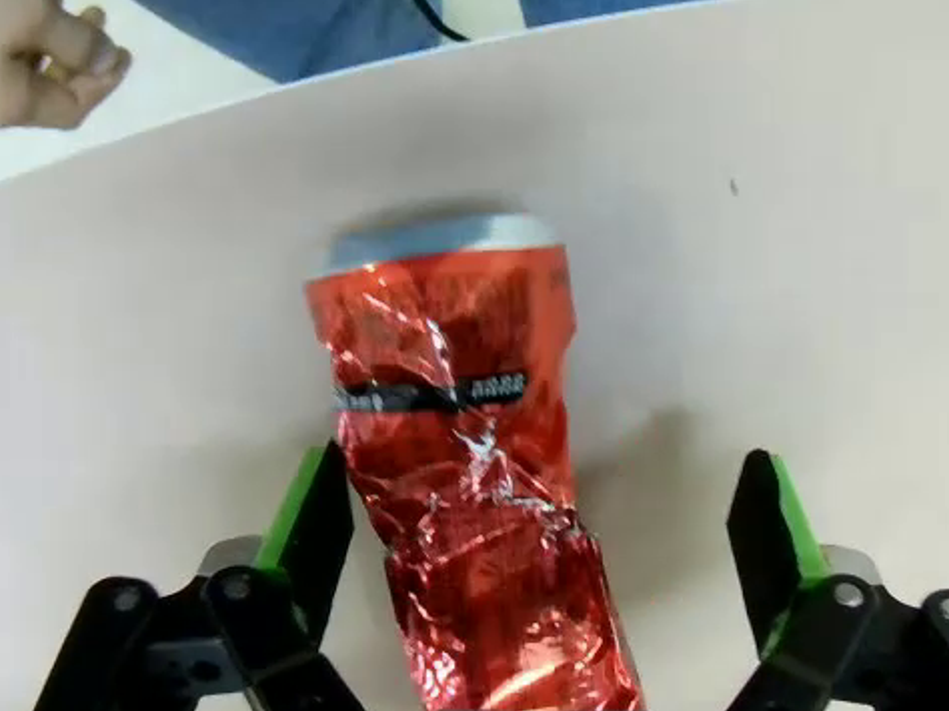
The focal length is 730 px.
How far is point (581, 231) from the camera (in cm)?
16.6
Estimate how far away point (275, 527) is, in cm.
11.4
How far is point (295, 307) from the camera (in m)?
0.164
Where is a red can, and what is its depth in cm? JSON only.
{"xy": [443, 319], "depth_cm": 12.0}
